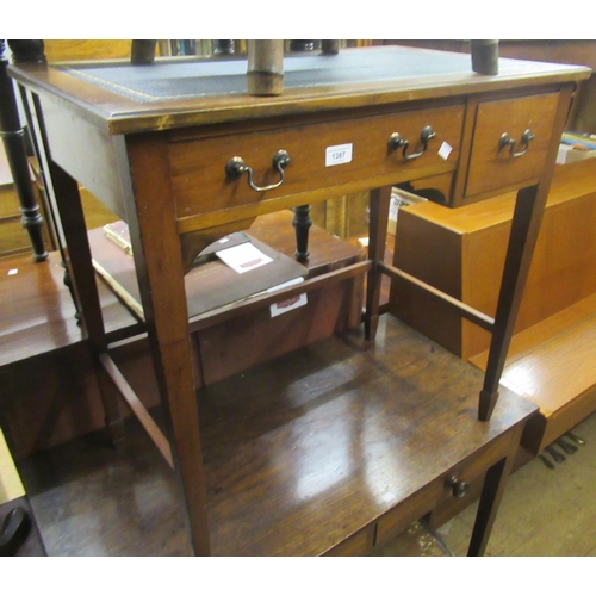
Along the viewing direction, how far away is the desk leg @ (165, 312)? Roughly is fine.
1097 mm

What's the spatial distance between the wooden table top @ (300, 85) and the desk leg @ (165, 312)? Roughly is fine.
396 mm

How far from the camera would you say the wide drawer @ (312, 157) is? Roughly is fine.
1145 mm

